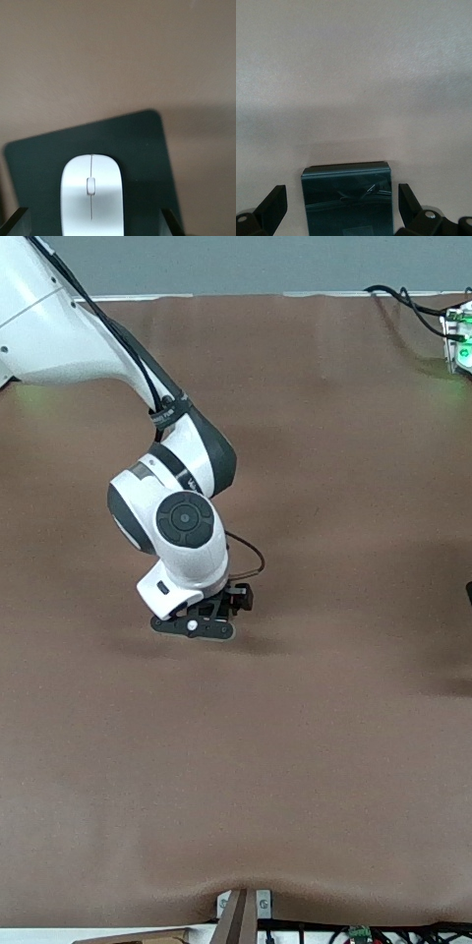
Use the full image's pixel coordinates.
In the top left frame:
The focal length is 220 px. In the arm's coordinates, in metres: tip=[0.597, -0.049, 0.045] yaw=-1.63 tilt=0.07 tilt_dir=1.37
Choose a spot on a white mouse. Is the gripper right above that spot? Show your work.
White mouse: at (91, 208)
Spot straight below the gripper: (100, 203)
Error right in the image ≈ -0.008 m
Error up in the image ≈ -0.005 m
Image right, in the arm's axes = (cos(yaw), sin(yaw)) = (cos(-1.63), sin(-1.63)) = (-0.059, -0.998)
Image up, in the arm's axes = (-sin(yaw), cos(yaw)) = (0.998, -0.059)
Move = error right * image right + error up * image up = -0.008 * (-0.059, -0.998) + (-0.005) * (0.998, -0.059) = (-0.005, 0.008) m
Target = tip + move = (0.597, -0.049) + (-0.005, 0.008) = (0.592, -0.041) m
Distance to move = sqrt((-0.005)^2 + 0.008^2) = 0.009 m
Lined up (within 0.02 m)? 0.009 < 0.02, so yes
